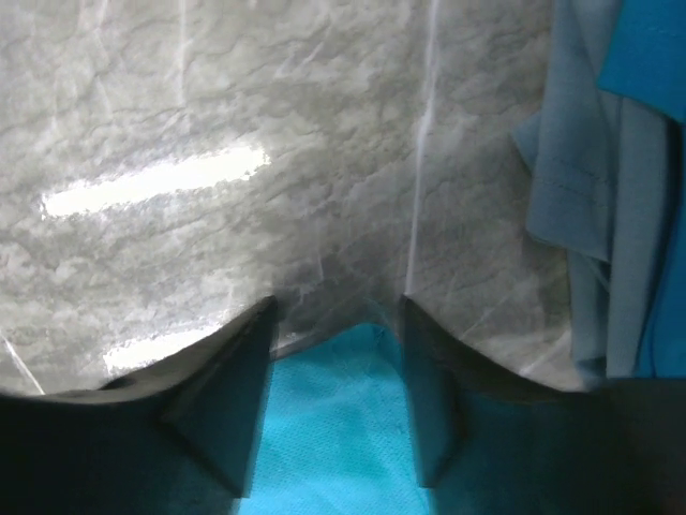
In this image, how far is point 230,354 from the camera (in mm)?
93

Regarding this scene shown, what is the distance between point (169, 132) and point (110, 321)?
7.2 cm

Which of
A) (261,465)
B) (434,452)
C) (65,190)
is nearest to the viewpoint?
(434,452)

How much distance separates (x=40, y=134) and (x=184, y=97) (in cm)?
4.9

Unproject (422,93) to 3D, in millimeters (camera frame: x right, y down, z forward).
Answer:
(22, -51, 132)

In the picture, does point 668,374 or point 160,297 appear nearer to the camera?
point 668,374

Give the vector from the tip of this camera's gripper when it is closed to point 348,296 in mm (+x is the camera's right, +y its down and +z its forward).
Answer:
(4, -4, 2)

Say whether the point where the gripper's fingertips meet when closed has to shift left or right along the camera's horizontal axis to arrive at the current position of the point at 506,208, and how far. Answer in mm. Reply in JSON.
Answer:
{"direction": "right", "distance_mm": 58}

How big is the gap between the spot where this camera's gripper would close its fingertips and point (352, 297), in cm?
0.7

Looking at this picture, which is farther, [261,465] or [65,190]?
[261,465]

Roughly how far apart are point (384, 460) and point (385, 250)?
0.09m

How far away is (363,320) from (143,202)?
86 millimetres

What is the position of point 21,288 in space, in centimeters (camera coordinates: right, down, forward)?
(-11.7, 1.2, 14.8)

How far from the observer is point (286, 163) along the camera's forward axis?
0.450 ft

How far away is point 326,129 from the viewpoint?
134 millimetres

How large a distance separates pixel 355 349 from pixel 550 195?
0.273 feet

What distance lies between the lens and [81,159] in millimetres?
135

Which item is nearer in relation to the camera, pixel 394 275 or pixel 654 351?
pixel 654 351

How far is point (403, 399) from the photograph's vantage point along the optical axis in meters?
0.16

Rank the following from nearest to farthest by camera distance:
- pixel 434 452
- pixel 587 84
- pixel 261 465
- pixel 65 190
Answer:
1. pixel 434 452
2. pixel 587 84
3. pixel 65 190
4. pixel 261 465

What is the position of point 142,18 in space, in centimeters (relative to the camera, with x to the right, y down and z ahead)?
(-6.2, -7.0, 12.4)

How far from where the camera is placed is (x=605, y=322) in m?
0.14

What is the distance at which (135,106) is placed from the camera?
0.13 metres

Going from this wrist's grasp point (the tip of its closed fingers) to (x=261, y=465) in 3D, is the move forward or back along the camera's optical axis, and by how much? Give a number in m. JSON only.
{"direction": "forward", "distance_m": 0.020}

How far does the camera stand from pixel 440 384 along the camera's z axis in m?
0.08

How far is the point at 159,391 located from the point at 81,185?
0.10 meters

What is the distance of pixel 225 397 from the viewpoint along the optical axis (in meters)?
0.09
